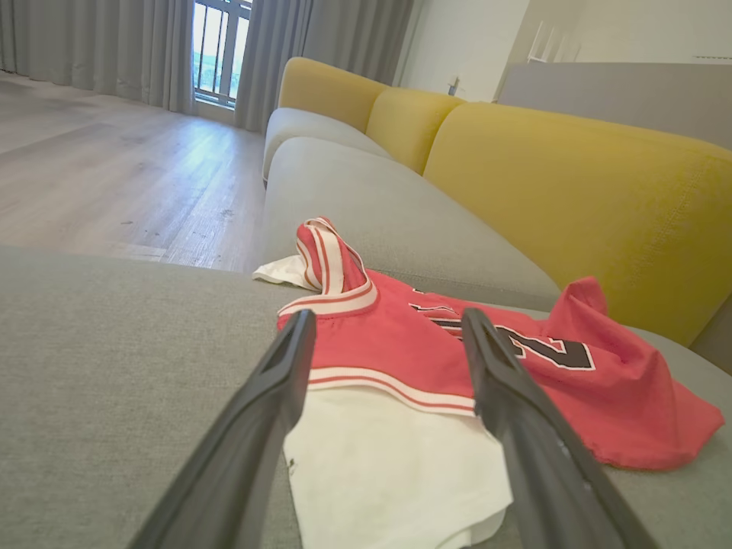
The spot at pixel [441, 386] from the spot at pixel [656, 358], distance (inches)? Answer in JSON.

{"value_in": 7.3}

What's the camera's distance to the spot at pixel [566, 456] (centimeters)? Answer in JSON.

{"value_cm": 6.2}

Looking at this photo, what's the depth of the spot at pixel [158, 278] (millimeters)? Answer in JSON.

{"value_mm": 316}

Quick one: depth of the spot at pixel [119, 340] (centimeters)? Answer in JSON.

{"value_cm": 23.3}

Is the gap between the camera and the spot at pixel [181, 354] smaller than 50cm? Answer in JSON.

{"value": true}

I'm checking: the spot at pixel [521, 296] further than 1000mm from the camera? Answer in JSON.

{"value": false}

